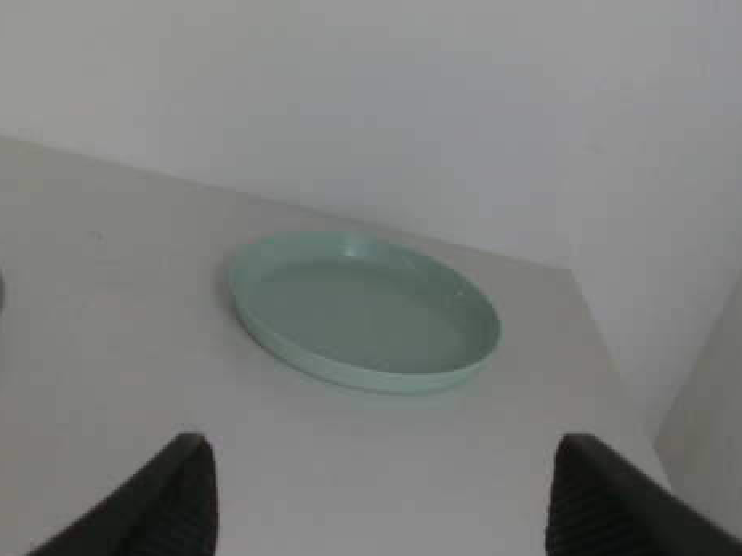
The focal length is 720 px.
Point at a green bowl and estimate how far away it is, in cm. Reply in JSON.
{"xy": [366, 310], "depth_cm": 51.2}
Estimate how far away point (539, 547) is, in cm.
34.1
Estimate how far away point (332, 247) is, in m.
0.569
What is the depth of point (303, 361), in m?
0.423
